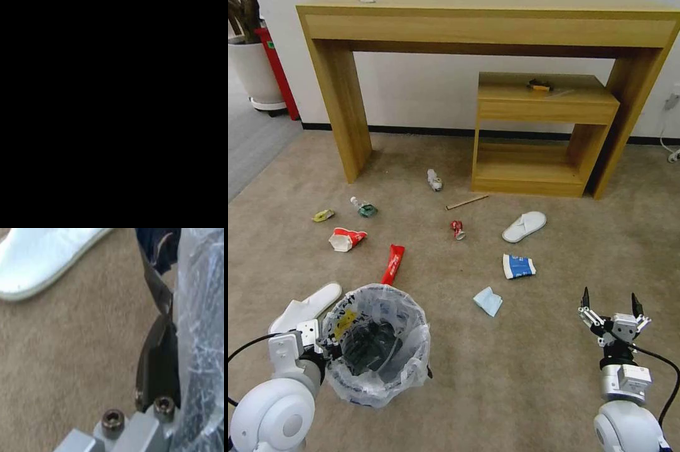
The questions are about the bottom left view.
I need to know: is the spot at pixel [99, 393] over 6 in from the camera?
Yes.
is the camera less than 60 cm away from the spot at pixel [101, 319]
Yes.
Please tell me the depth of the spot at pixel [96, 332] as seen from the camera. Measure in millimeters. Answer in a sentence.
Measured from the camera, the spot at pixel [96, 332] is 413 mm away.
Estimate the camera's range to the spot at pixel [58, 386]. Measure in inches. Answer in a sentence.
From the viewpoint of this photo, the spot at pixel [58, 386] is 15.6 in away.
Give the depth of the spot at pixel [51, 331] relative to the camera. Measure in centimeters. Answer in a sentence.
The camera sees the spot at pixel [51, 331] at a depth of 42.4 cm.
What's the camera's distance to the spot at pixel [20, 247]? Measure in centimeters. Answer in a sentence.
The spot at pixel [20, 247] is at a depth of 43.5 cm.
